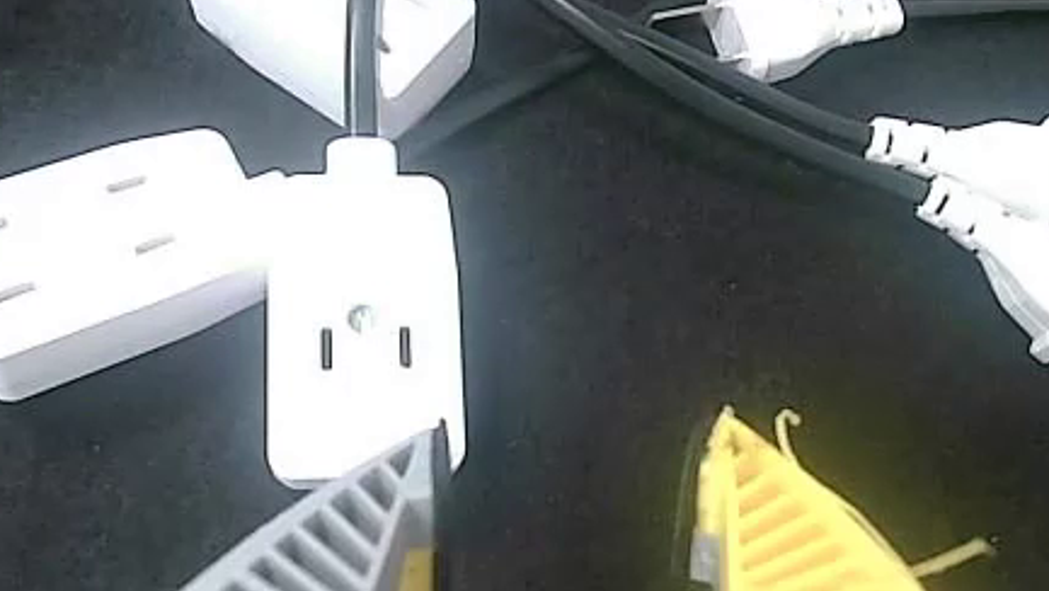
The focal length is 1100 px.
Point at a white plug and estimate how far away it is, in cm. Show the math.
Position in the image: (367, 374)
Endpoints: (267, 311), (459, 311)
Size in the image = 459 − 267 = 192 px
Physical size ≈ 2.9 cm
Depth = focal length × physical size / size in the image = 1100 × 2.9 / 192 = 16.6 cm
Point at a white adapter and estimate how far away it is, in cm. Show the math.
Position in the image: (86, 260)
Endpoints: (79, 156), (150, 349)
Size in the image = √((150 − 79)² + (349 − 156)²) = 206 px
Physical size ≈ 3.3 cm
Depth = focal length × physical size / size in the image = 1100 × 3.3 / 206 = 17.6 cm
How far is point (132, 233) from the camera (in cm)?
17.4
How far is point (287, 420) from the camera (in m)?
0.16
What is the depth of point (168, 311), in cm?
17.1
